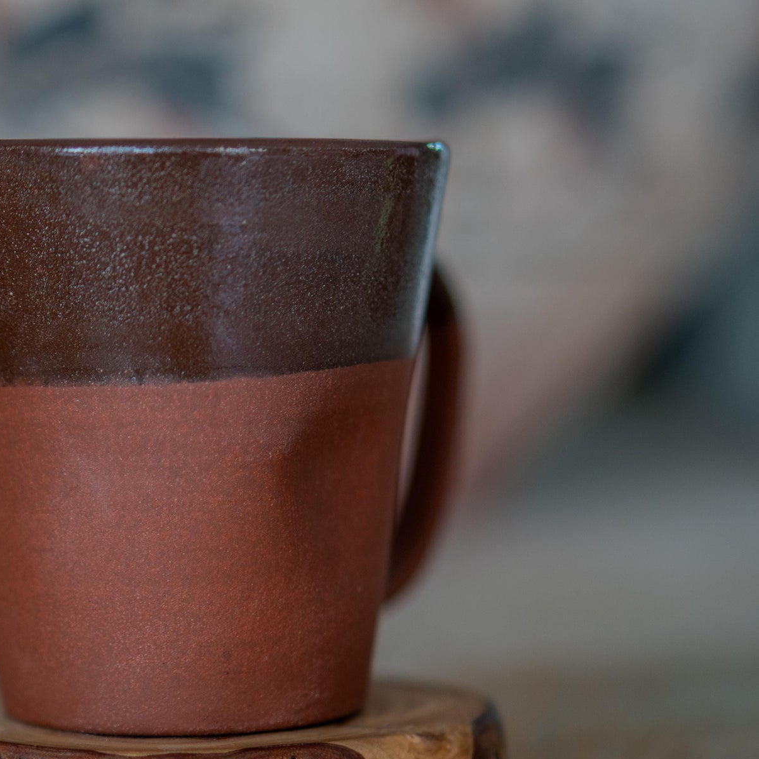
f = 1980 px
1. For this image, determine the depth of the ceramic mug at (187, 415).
0.334 meters.
